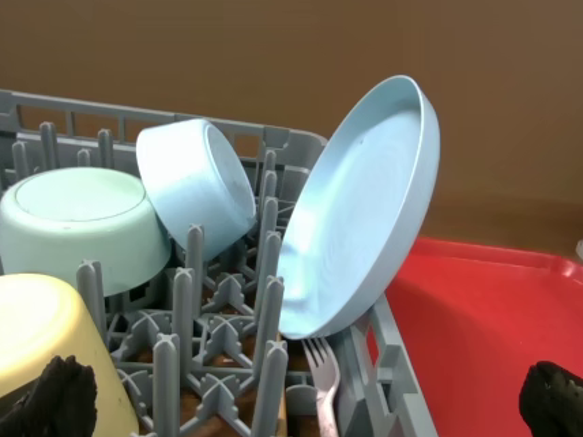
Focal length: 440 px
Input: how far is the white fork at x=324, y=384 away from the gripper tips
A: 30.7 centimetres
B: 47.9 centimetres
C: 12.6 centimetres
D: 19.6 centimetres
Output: D
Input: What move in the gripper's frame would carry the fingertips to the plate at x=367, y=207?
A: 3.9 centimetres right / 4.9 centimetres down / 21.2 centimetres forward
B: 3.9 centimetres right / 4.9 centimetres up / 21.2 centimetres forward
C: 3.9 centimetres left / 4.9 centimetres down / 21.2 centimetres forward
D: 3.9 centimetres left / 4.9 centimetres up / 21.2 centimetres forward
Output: A
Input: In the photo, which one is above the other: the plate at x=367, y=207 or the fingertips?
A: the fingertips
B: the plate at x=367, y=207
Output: B
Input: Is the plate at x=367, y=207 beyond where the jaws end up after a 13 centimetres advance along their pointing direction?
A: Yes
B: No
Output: A
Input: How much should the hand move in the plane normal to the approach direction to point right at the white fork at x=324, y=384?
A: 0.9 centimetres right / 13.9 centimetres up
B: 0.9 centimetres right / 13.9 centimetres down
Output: B
